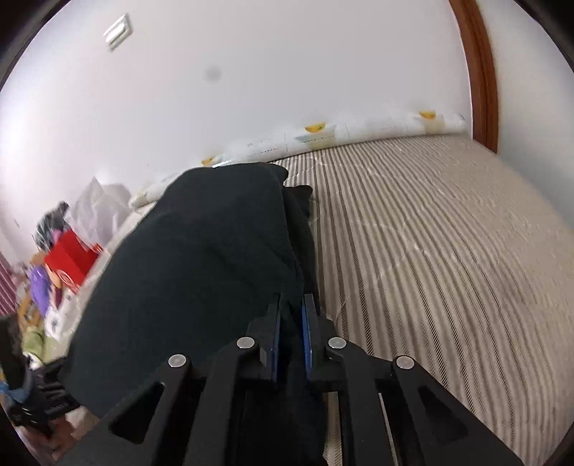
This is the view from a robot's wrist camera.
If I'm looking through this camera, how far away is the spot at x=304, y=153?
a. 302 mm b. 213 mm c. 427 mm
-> c. 427 mm
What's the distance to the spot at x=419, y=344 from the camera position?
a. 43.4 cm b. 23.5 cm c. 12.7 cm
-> c. 12.7 cm
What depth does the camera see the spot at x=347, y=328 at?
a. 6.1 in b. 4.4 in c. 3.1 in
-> a. 6.1 in
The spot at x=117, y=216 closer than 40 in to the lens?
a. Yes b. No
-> a. Yes
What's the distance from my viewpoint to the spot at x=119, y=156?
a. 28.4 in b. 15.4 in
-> b. 15.4 in
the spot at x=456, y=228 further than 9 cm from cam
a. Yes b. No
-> a. Yes
